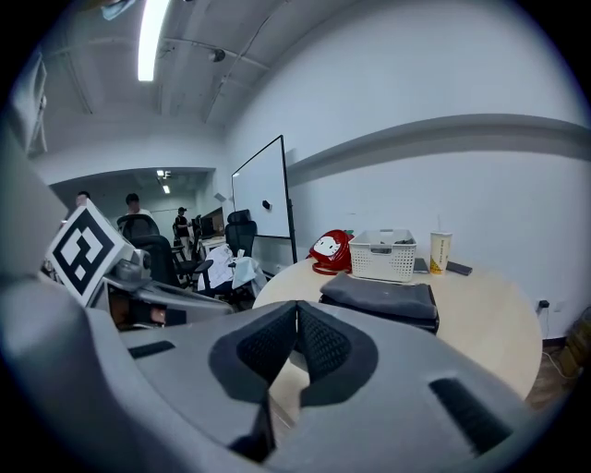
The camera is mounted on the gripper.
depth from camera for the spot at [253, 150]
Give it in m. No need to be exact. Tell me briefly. Looks like 1.6 metres.
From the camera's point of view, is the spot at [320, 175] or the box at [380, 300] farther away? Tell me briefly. The spot at [320, 175], it's more distant.
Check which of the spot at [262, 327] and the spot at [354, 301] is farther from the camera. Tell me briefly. That would be the spot at [354, 301].
